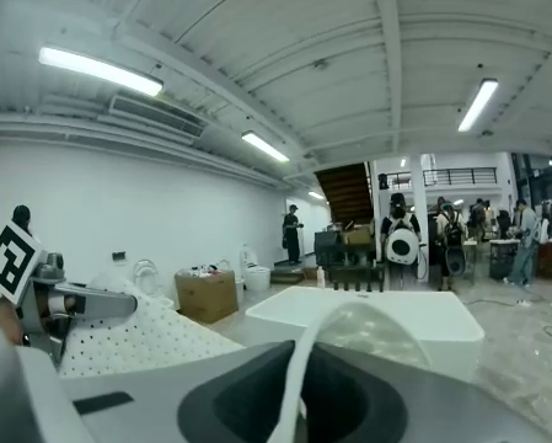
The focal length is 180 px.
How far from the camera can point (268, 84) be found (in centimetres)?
208.2

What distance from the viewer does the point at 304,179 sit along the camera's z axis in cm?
538.5

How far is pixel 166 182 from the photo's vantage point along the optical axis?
9.847ft

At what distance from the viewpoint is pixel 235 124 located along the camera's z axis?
2.906m

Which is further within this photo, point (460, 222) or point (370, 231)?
point (370, 231)

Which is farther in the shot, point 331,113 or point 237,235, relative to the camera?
point 237,235

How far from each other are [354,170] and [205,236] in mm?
3827

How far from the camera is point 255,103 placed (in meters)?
2.310

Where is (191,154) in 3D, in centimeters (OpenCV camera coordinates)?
(-138.9, -110.9, 293.5)

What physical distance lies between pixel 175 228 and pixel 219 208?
1.062 metres

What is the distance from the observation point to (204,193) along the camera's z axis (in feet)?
11.894

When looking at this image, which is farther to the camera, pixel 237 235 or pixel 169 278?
pixel 237 235

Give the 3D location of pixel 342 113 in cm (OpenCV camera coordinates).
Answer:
(98.6, -172.3, 264.5)

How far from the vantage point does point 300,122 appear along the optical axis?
2.941 meters

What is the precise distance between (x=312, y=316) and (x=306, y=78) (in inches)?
98.92

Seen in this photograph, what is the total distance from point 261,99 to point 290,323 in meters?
2.654

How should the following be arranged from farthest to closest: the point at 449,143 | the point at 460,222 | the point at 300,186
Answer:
1. the point at 300,186
2. the point at 449,143
3. the point at 460,222

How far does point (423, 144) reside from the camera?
307.1 centimetres

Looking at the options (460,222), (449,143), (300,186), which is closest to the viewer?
(460,222)

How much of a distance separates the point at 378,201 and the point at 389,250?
2723 mm

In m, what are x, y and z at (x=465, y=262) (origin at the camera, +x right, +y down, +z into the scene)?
(2.921, 0.542, 1.954)

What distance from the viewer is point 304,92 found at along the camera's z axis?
2.234 meters

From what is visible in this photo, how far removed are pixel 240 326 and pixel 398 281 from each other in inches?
85.45
